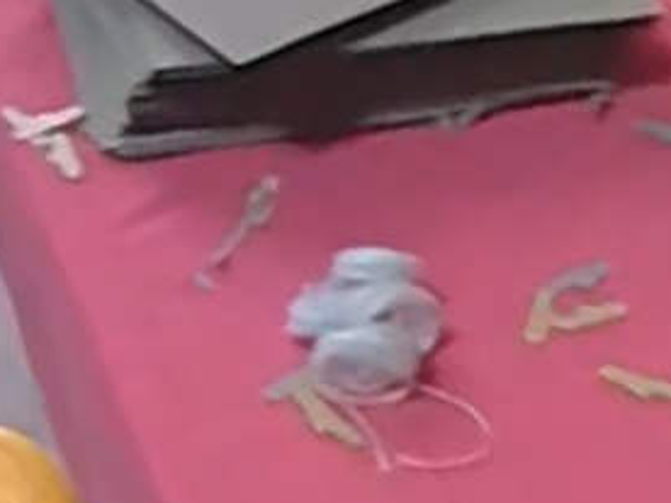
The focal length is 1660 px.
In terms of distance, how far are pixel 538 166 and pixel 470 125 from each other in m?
0.032

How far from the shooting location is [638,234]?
583 mm

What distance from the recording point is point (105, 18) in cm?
60.3

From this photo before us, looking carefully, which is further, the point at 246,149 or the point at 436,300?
the point at 246,149

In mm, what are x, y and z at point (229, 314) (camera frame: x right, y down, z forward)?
(-34, 21, 544)

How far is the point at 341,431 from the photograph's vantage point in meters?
0.504

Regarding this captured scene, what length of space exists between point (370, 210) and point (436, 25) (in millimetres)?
80

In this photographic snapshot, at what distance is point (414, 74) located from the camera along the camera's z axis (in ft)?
2.002

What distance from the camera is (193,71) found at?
57.9 centimetres

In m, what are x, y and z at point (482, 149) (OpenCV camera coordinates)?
(0.054, -0.038, 0.613)

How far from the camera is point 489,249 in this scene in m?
0.568

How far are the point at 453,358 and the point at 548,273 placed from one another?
57 millimetres

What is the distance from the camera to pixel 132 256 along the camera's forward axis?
57.0cm

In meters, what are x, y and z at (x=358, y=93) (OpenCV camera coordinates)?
(0.008, -0.057, 0.603)

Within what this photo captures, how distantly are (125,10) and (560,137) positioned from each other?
16.5 cm

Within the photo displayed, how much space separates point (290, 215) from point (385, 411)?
0.096 m

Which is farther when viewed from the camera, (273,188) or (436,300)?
(273,188)

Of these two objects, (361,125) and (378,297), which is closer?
(378,297)

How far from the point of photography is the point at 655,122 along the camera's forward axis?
0.625m

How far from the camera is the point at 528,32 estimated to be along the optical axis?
0.623m

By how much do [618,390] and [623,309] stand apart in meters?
0.039
